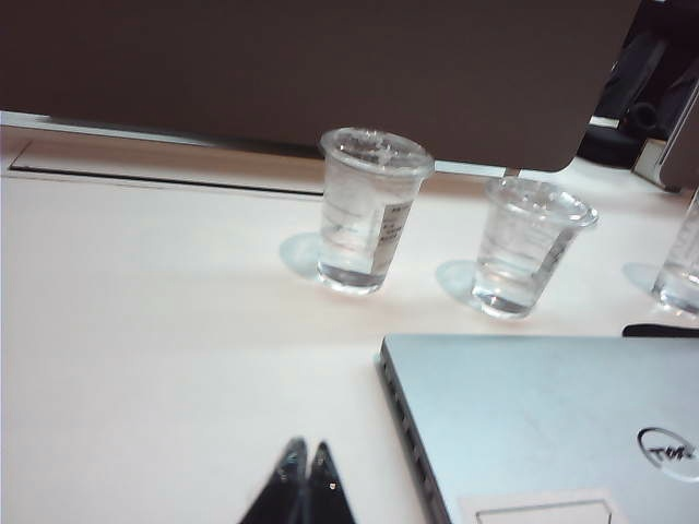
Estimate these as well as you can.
Operator: Which is at a greater distance from the camera, the spot at (214, 255) or the spot at (614, 418)? Answer in a sentence.
Robot: From the camera's viewpoint, the farther of the spot at (214, 255) and the spot at (614, 418) is the spot at (214, 255).
Operator: Could you work out the distance between the spot at (214, 255) and the spot at (138, 202)? Answer in a sentence.
Robot: The real-world distance between the spot at (214, 255) and the spot at (138, 202) is approximately 12.6 centimetres.
Operator: From where this photo was taken, how far away is the spot at (232, 39)? Answer in a sentence.
Robot: From the viewpoint of this photo, the spot at (232, 39) is 59.7 centimetres away.
Operator: Which one is more distant from the lens: the spot at (648, 343) or the spot at (138, 202)? Answer in a sentence.
Robot: Comparing how far the spot at (648, 343) and the spot at (138, 202) are from the camera, the farther is the spot at (138, 202).
Operator: What's the range from the camera to the spot at (19, 204)? Tell me briefly.
Robot: The depth of the spot at (19, 204) is 46.3 centimetres.
Operator: Find the depth of the spot at (363, 278). Answer in a sentence.
Robot: The distance from the camera to the spot at (363, 278) is 44.1 centimetres.
Operator: Give the 3D distance separating the spot at (19, 204) and the spot at (232, 39). Answer in a sentence.
Robot: A straight line from the spot at (19, 204) to the spot at (232, 39) would be 30.1 centimetres long.
